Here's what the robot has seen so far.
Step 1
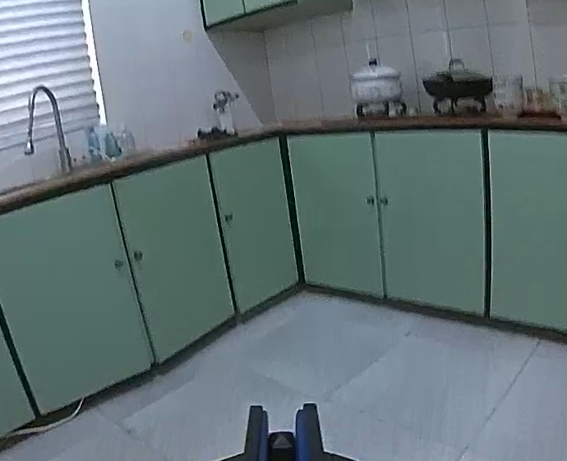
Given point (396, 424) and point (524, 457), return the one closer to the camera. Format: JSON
{"result": "point (524, 457)"}

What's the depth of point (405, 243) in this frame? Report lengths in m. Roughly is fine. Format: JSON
{"result_m": 2.0}

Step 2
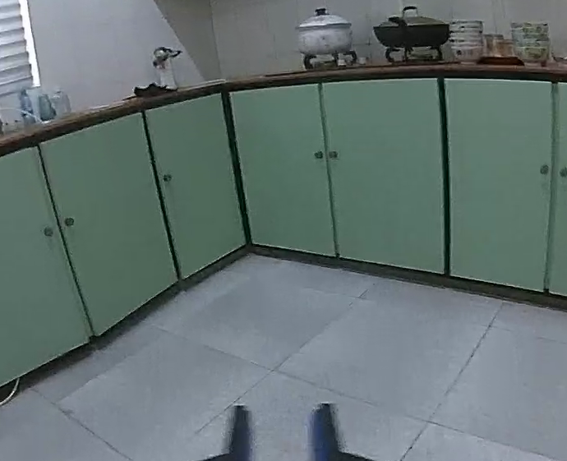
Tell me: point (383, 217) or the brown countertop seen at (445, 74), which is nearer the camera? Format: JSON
{"result": "brown countertop seen at (445, 74)"}

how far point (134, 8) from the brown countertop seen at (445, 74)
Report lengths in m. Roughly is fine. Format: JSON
{"result_m": 1.6}

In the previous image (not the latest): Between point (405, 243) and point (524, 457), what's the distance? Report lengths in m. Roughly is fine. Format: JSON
{"result_m": 1.0}

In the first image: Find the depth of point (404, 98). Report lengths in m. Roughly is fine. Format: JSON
{"result_m": 2.3}

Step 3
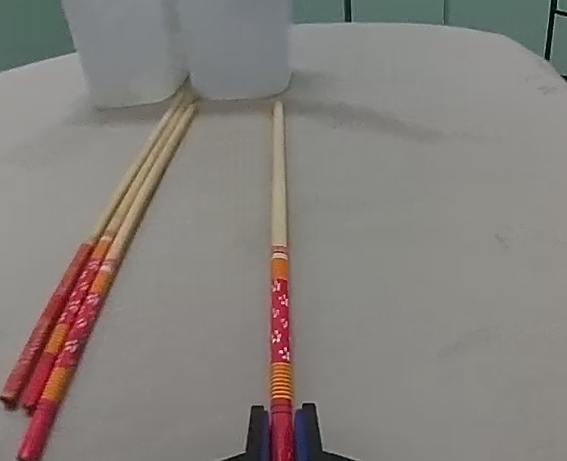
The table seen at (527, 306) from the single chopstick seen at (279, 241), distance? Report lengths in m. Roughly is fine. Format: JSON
{"result_m": 0.1}

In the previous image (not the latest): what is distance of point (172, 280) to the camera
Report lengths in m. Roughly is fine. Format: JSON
{"result_m": 2.0}

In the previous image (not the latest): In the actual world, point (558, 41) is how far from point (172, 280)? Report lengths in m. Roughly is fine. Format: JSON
{"result_m": 1.8}

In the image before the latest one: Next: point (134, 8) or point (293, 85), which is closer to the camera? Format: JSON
{"result": "point (293, 85)"}

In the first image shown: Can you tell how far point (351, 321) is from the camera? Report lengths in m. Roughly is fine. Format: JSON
{"result_m": 2.1}

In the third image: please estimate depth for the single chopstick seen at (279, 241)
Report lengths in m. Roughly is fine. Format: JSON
{"result_m": 0.2}

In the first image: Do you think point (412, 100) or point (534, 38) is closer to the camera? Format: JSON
{"result": "point (534, 38)"}

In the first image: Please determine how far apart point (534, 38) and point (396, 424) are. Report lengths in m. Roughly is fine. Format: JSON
{"result_m": 1.7}

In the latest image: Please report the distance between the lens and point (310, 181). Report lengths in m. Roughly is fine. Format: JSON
{"result_m": 0.2}

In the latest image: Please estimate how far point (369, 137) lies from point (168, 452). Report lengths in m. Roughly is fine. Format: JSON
{"result_m": 0.2}

